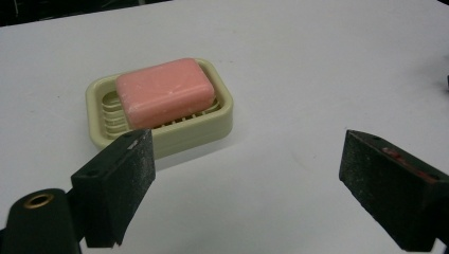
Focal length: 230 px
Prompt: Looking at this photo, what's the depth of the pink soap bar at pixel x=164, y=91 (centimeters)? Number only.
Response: 19.1

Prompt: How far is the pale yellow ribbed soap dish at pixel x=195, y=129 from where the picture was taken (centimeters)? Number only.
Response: 19.5

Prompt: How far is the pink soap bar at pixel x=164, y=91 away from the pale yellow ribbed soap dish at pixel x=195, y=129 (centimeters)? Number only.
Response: 4.1

